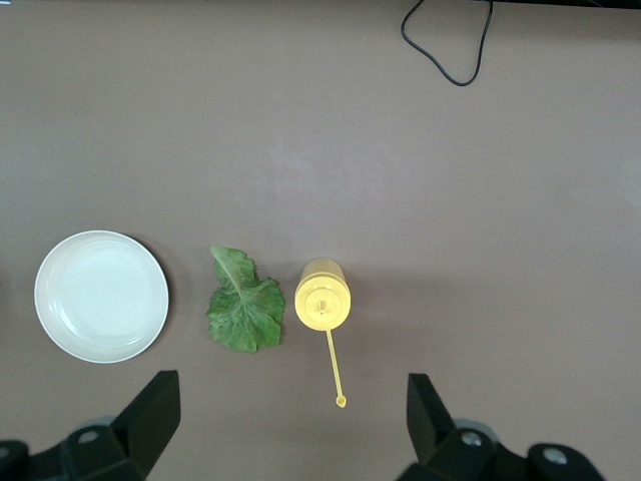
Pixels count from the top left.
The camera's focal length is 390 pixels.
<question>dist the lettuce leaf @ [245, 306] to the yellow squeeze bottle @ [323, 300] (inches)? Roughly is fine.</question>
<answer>8 inches</answer>
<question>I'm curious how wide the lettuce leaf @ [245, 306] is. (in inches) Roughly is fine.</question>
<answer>4 inches</answer>
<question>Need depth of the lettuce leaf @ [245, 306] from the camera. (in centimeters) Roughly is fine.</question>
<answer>57 centimeters</answer>
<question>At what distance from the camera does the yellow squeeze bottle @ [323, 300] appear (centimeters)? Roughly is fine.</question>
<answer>41 centimeters</answer>
